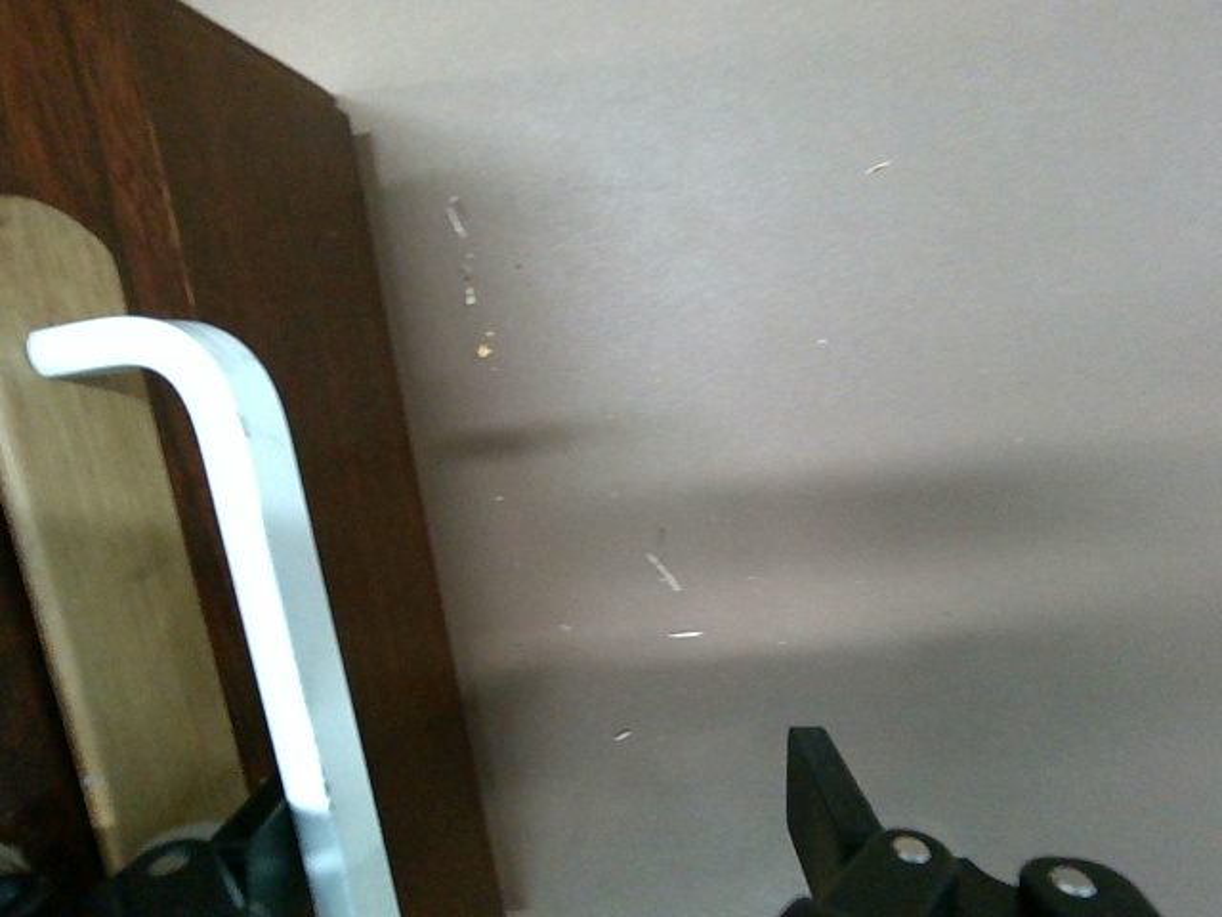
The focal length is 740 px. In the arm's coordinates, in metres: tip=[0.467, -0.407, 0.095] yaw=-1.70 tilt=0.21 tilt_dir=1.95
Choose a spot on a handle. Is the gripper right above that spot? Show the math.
Handle: pixel (247, 574)
Where the gripper would land: (642, 584)
Offset right in the image ≈ -0.040 m
Offset up in the image ≈ 0.054 m
Image right, in the arm's axes = (cos(yaw), sin(yaw)) = (cos(-1.70), sin(-1.70)) = (-0.129, -0.992)
Image up, in the arm's axes = (-sin(yaw), cos(yaw)) = (0.992, -0.129)
Move = offset right × image right + offset up × image up = -0.040 × (-0.129, -0.992) + 0.054 × (0.992, -0.129) = (0.059, 0.033) m
Goal = tip + move = (0.467, -0.407) + (0.059, 0.033) = (0.526, -0.374) m
Distance to move = √(0.059² + 0.033²) = 0.068 m
Lined up (within 0.02 m)? 0.068 ≥ 0.02, so no
